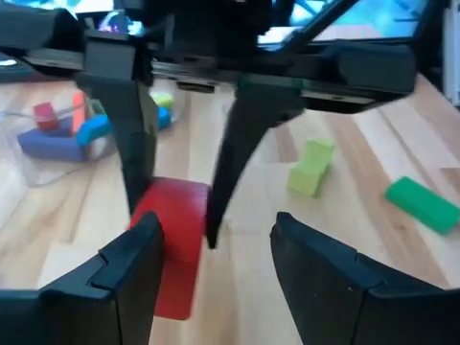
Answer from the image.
Does the red block at (174, 197) fail to be nearer the lens than the green block at (438, 214)? no
Would the red block at (174, 197) lead if the green block at (438, 214) and the red block at (174, 197) got reeled in toward the camera together? yes
If the image were wrongly displayed as its mirror image, which way would one look from the red block at (174, 197) to find the green block at (438, 214), left or right? left
If someone looked at this image through the back of the sheet, on which side of the green block at (438, 214) would they see the red block at (174, 197), left or right? right
